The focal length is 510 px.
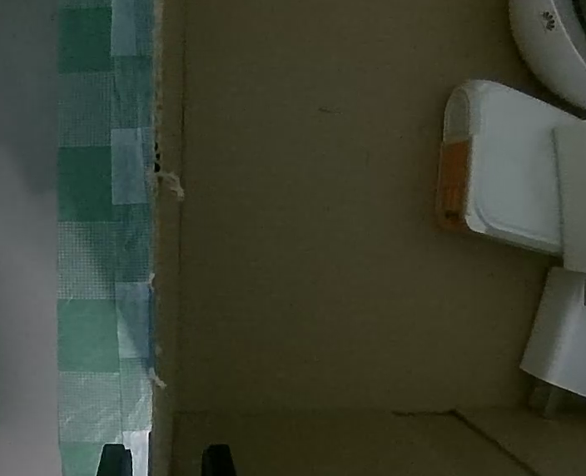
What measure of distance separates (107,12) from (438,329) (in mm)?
186

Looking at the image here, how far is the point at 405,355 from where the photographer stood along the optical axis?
209 millimetres

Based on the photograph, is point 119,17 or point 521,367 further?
point 521,367

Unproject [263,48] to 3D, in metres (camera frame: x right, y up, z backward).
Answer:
(-0.008, 0.075, -0.194)

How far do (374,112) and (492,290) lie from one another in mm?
91

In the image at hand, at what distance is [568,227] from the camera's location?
0.194 m

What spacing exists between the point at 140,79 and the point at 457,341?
0.551ft

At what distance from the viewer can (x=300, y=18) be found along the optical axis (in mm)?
197

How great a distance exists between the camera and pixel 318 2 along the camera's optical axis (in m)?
0.199

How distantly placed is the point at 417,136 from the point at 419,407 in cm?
11.3

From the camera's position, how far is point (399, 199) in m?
0.206

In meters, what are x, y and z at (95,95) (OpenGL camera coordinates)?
(-0.072, 0.057, -0.180)

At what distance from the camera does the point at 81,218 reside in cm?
18.0

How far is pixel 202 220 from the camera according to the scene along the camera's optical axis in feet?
0.617

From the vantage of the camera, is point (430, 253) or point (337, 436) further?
point (430, 253)

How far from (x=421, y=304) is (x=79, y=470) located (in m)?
0.159

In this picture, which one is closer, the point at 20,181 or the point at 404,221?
the point at 20,181

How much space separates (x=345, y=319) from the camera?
202 mm

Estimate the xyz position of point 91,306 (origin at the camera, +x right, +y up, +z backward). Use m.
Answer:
(-0.076, -0.025, -0.182)

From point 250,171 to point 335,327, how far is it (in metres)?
0.069

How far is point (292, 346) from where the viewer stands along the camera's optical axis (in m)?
0.198
